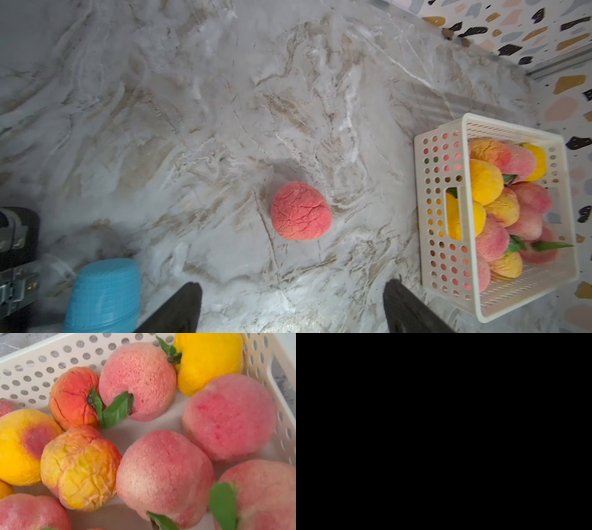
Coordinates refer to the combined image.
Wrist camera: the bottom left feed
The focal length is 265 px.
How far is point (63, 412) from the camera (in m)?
0.261
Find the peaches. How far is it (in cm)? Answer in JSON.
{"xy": [164, 475], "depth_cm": 17.6}
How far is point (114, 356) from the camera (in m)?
0.244
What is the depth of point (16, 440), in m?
0.239
